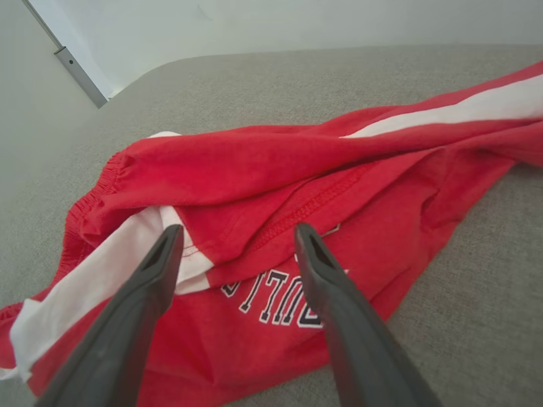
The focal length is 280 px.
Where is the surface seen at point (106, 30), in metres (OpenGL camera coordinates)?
(-0.416, 0.439, -0.661)

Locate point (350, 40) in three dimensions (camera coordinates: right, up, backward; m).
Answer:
(0.118, 0.243, -0.423)

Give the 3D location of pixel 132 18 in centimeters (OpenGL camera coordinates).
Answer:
(-31.4, 42.0, -59.6)

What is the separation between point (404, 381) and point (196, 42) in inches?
25.60

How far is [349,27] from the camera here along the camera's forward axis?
0.409m

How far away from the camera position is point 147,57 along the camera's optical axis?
664 millimetres

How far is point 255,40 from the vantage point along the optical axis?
49.8cm

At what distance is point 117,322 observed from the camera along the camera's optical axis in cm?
6.4

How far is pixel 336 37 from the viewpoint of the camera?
1.407 feet

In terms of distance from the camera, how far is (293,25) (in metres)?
0.445

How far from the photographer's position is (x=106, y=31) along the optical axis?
2.186ft

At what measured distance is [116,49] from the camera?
0.699 m

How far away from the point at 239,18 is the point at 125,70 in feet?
1.451

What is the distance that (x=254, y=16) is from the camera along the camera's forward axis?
465 millimetres
